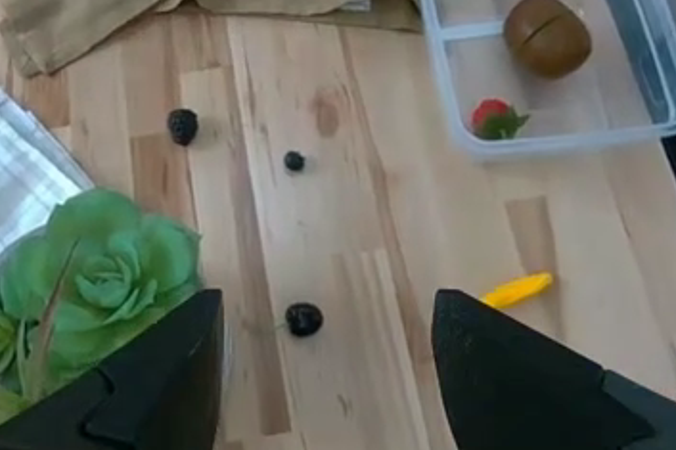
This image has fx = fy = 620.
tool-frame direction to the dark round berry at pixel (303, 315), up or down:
down
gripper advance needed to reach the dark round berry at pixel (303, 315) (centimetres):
27.8
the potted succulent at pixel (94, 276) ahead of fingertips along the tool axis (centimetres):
17.1
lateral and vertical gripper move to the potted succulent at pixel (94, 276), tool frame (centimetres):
10.1 left, then 7.3 down
